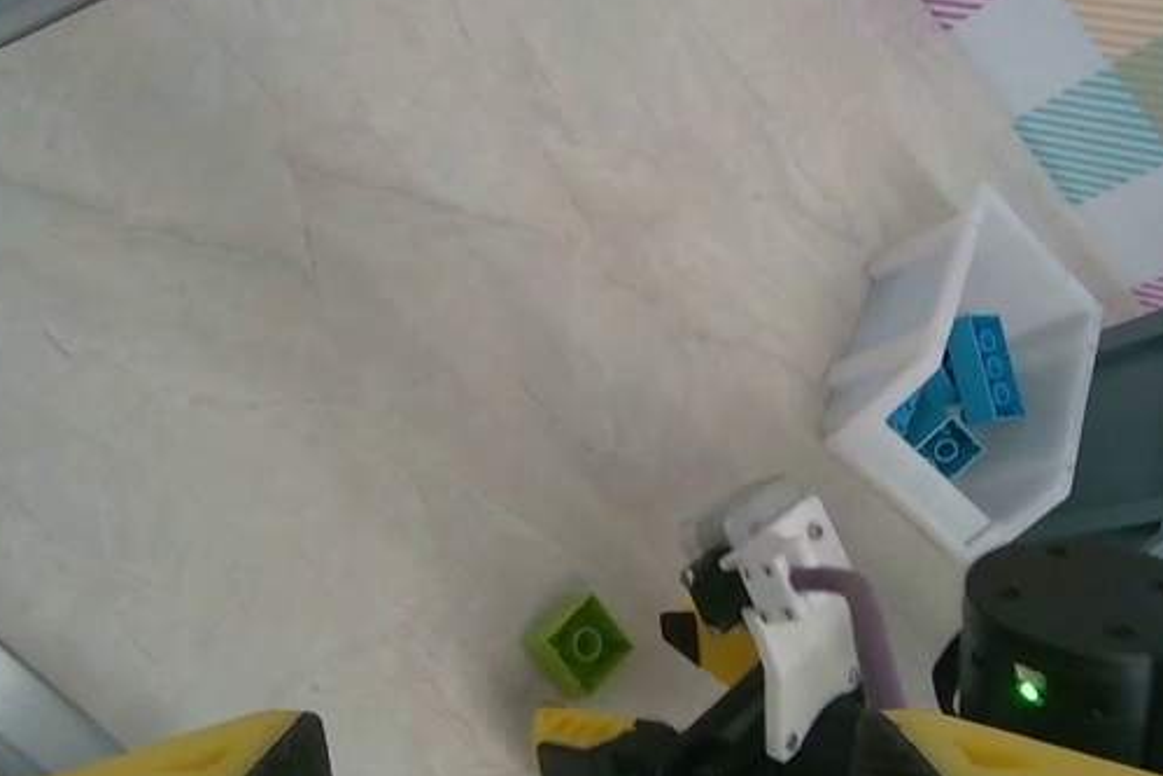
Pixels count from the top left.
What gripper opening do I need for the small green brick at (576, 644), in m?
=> 0.037 m.
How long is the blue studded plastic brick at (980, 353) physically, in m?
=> 0.066 m.
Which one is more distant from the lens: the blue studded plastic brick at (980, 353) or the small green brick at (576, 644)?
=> The blue studded plastic brick.
